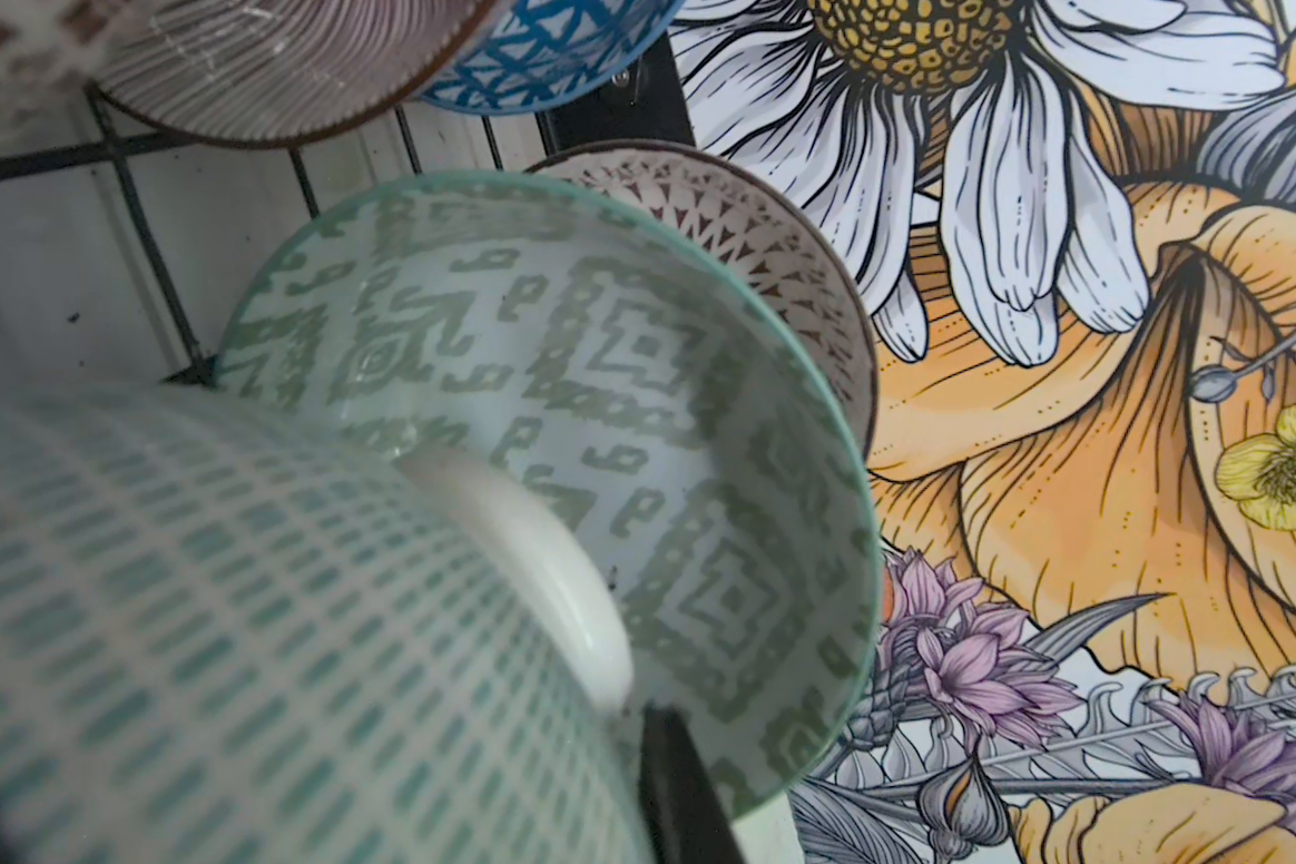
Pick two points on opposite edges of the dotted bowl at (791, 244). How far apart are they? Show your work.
Physical size ~ 7.8 cm
Edge pixels: (607, 140), (877, 372)
Size in pixels = sqrt((877 - 607)**2 + (372 - 140)**2) = 356 px
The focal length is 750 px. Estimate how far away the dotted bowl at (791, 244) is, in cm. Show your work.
Distance from the camera = focal length * physical size / size in pixels = 750 * 7.8 / 356 = 16.4 cm
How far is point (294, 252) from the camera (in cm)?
11.9
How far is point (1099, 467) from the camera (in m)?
0.33
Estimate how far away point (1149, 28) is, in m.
0.28
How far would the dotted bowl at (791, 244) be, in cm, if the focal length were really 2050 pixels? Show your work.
Distance from the camera = focal length * physical size / size in pixels = 2050 * 7.8 / 356 = 44.9 cm
